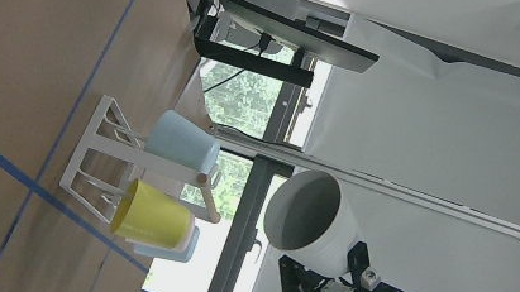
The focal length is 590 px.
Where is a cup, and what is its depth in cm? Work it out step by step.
Position in the image: (149, 218)
Edges: (145, 243), (165, 195)
Span in pixels = sqrt((165 - 145)^2 + (243 - 195)^2) = 52 px
Actual span ≈ 6.4 cm
Depth = focal length * actual span / span in pixels = 590 * 6.4 / 52 = 72.6 cm
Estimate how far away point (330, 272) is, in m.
0.608
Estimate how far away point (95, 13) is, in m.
0.684
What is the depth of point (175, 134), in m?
0.784
